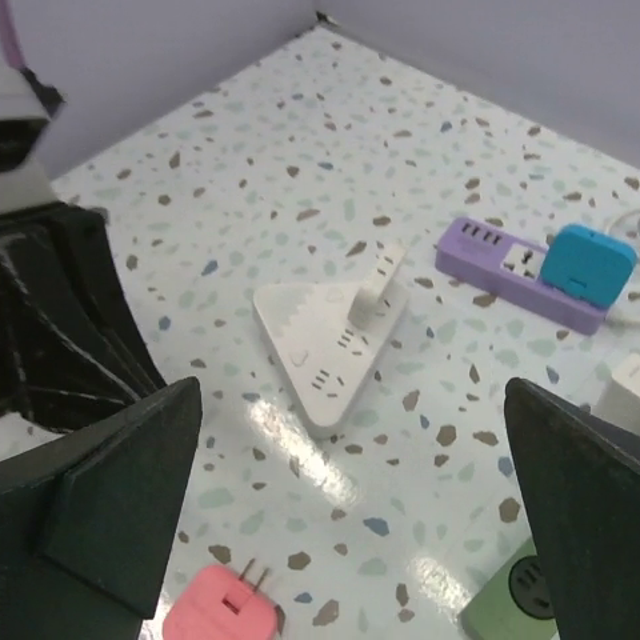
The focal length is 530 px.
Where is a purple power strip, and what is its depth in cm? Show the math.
Pixel: (488, 259)
Opposite edges: (512, 301), (537, 245)
Size in pixels = sqrt((537 - 512)**2 + (301 - 245)**2) = 61 px
Real size ~ 5.6 cm
Distance from the camera = focal length * real size / size in pixels = 530 * 5.6 / 61 = 48.7 cm
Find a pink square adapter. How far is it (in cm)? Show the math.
Pixel: (219, 607)
Opposite edges: (178, 600), (270, 600)
Size in pixels = 270 - 178 = 92 px
Real size ~ 6.1 cm
Distance from the camera = focal length * real size / size in pixels = 530 * 6.1 / 92 = 35.1 cm
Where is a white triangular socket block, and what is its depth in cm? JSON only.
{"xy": [328, 332], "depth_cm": 42.8}
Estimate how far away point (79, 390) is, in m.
0.243
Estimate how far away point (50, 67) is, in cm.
58.8
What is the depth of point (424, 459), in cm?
40.4
